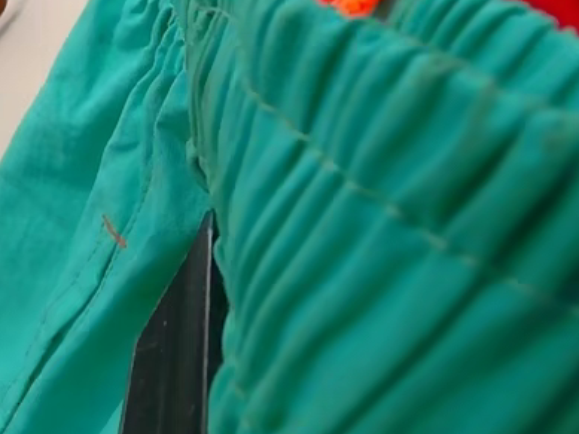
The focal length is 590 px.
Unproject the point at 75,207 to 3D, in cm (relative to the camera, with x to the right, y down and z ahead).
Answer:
(-4.7, -0.2, 12.7)

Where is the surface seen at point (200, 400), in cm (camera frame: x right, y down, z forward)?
(-1.0, 1.9, 6.3)

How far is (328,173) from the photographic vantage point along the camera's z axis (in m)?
0.06

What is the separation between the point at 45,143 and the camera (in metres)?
0.12

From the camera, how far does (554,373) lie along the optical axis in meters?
0.06

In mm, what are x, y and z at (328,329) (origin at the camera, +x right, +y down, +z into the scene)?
(4, 11, 61)

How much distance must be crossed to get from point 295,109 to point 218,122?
0.01 m

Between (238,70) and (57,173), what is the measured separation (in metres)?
0.08

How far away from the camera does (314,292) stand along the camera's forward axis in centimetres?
6.1

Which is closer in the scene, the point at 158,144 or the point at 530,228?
the point at 530,228

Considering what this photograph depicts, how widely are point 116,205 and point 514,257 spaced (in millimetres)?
77

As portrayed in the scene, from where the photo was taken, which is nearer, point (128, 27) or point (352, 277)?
point (352, 277)

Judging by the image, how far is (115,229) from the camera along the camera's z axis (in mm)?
110

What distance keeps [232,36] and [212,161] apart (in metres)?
0.01

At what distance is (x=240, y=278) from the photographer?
0.07m

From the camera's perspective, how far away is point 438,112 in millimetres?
54

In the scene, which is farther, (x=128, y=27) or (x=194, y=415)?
(x=128, y=27)

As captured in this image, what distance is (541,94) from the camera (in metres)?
0.06

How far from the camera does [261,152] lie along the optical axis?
0.06 meters
